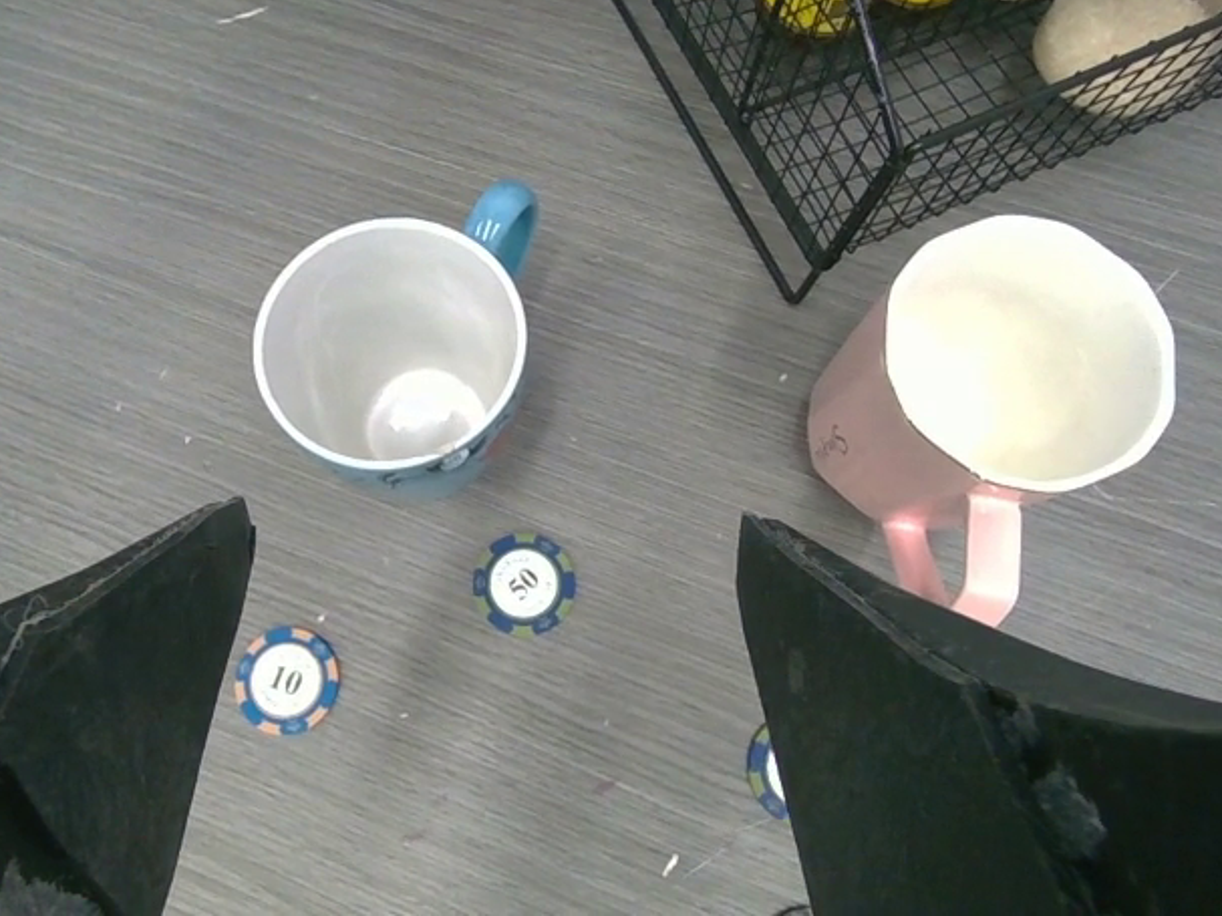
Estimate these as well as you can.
The blue mug located at (391,317) is where the pink mug located at (995,387) has to end up. Which way does it move, left or right?
a) left
b) right
a
Robot gripper fingers open to 0.03 meters: is the pink mug located at (995,387) narrow enough to fit between them?
a) No
b) Yes
a
